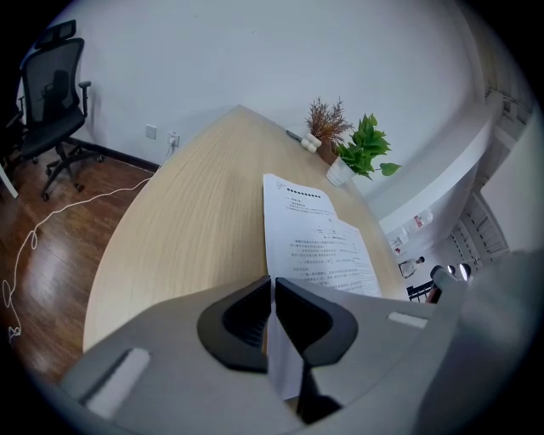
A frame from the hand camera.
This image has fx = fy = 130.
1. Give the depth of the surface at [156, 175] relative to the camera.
The camera is 12.9 cm from the surface at [156, 175].
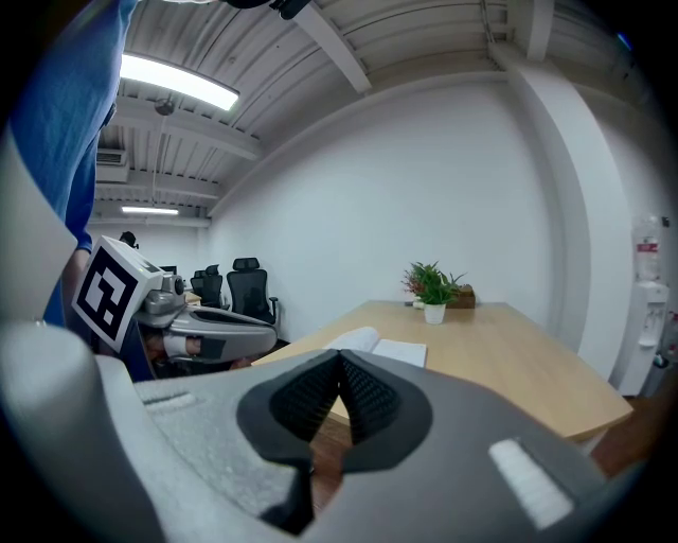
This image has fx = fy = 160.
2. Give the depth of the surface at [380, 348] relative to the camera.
The camera is 40.7 cm from the surface at [380, 348].
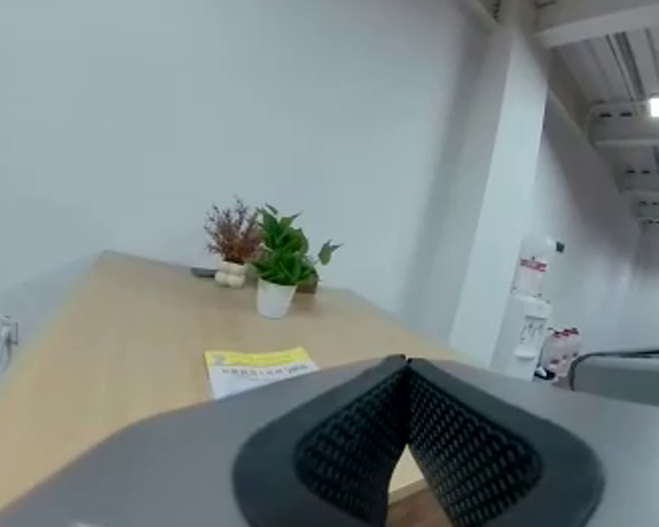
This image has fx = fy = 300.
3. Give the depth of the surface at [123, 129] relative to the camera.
The camera is 96.0 cm from the surface at [123, 129].
